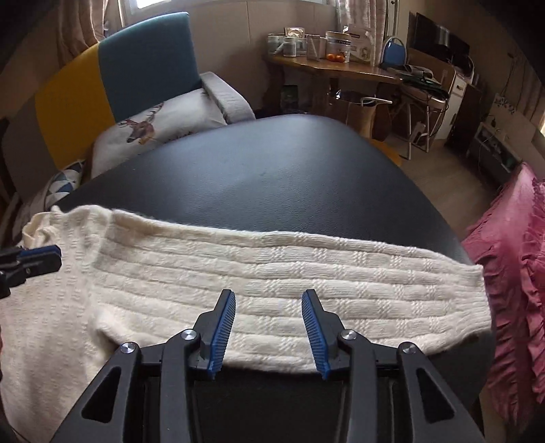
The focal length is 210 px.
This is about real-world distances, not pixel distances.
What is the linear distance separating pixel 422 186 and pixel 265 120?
1132mm

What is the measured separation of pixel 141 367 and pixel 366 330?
15.1 centimetres

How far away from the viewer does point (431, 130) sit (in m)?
1.059

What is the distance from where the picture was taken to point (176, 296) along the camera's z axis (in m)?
0.166

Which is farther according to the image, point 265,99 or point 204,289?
point 265,99

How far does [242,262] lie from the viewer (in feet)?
0.608

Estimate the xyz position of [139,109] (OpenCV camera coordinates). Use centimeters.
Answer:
(-50.1, -50.2, 59.0)

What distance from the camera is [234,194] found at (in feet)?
0.788

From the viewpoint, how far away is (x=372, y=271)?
0.171 metres

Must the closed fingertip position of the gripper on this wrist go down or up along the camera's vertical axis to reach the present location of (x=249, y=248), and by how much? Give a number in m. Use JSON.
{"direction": "up", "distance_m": 0.027}

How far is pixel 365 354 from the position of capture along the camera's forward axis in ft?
0.212

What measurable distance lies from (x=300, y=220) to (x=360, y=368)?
170 mm

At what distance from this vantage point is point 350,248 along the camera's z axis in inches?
7.36

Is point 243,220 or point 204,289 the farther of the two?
point 243,220

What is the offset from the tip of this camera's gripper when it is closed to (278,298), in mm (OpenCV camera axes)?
(7, 12, 36)

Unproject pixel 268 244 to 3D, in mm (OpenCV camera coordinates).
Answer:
(0, 6, 195)

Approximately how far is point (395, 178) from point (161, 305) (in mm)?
324

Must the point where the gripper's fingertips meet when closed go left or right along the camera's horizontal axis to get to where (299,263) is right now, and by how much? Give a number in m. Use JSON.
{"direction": "right", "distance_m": 0.027}

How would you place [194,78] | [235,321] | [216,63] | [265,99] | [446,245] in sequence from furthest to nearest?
[265,99] → [216,63] → [194,78] → [446,245] → [235,321]

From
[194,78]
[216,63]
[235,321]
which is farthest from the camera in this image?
[216,63]

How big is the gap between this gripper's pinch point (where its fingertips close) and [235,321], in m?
0.045

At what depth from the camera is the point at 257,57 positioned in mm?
800

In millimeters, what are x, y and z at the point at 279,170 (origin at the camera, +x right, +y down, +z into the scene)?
(15, -86, 261)

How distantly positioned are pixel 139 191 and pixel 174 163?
0.069 m

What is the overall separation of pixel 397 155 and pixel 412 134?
45.4 centimetres

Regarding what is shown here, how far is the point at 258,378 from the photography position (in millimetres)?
132

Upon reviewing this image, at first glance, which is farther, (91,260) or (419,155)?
(419,155)
